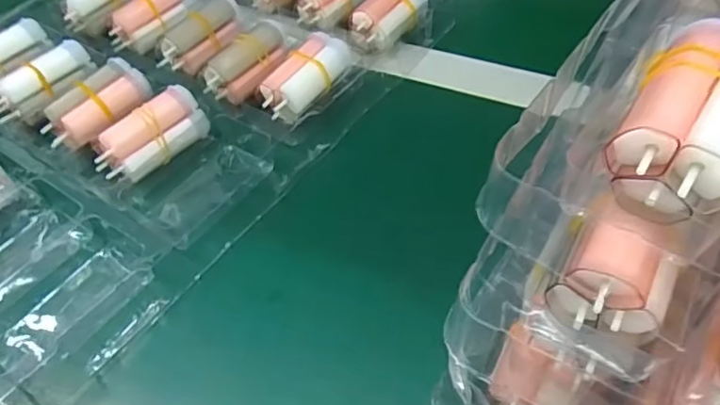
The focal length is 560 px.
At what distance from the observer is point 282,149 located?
1.157 ft

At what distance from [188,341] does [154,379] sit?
2.3cm

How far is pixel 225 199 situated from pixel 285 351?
0.345ft

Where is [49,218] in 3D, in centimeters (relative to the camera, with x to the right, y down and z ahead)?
(-18.3, 1.0, 32.7)

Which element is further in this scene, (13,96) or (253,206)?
(13,96)

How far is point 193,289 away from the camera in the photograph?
29.3cm

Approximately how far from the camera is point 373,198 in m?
0.33

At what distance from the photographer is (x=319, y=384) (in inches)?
10.24

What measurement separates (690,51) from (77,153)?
32.8cm

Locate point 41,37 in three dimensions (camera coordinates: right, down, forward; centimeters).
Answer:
(-23.4, -12.2, 40.9)

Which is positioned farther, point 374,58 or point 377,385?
point 374,58

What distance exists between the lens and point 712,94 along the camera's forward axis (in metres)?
0.16

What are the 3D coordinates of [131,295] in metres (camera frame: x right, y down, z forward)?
(-0.119, 0.048, 0.289)

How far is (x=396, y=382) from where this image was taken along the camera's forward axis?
0.26m

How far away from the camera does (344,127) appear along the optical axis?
36.6cm

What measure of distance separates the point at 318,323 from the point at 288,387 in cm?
3.5

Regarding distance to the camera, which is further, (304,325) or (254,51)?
(254,51)

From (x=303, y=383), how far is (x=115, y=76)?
0.776 feet

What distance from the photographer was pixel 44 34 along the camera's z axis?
41.1 centimetres

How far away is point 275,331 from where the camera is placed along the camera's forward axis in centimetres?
28.0

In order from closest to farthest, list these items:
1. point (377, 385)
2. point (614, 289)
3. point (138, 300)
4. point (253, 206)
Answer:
point (614, 289) → point (377, 385) → point (138, 300) → point (253, 206)

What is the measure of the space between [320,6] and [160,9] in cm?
12.2

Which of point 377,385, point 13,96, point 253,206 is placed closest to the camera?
point 377,385
